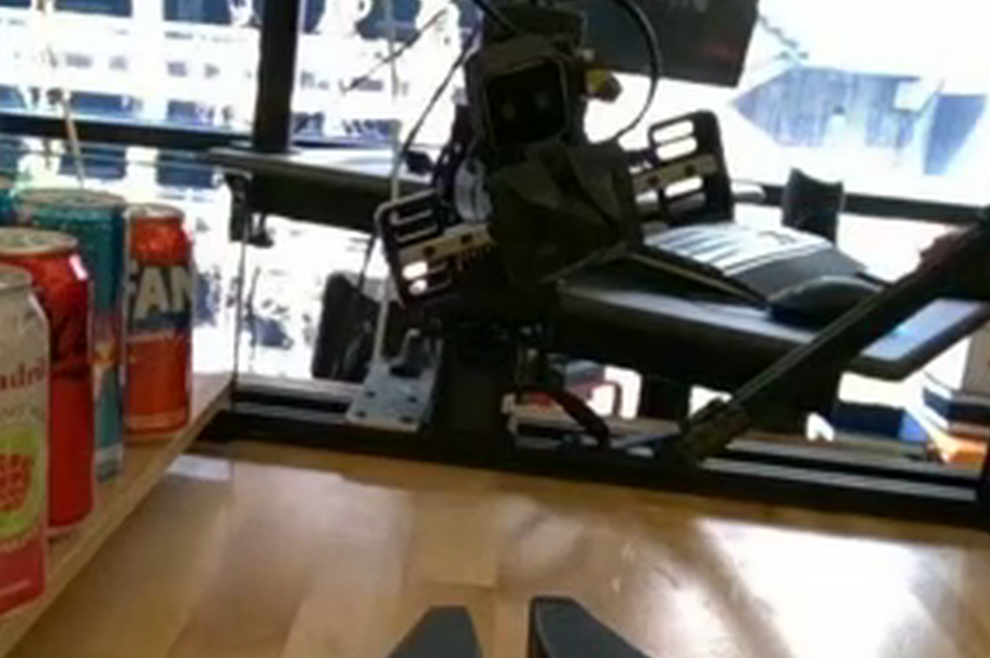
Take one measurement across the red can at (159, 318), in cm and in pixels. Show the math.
Physical size ≈ 12.1 cm
Endpoints: (159, 204), (159, 435)
Size in the image = 435 − 204 = 231 px
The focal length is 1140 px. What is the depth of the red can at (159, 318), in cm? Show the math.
Depth = focal length × physical size ÷ size in the image = 1140 × 12.1 ÷ 231 = 59.7 cm
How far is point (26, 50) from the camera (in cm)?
327.0
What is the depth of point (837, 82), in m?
3.390
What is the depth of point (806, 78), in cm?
339.8
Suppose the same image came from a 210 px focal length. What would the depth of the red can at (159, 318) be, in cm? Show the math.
Depth = focal length × physical size ÷ size in the image = 210 × 12.1 ÷ 231 = 11.0 cm
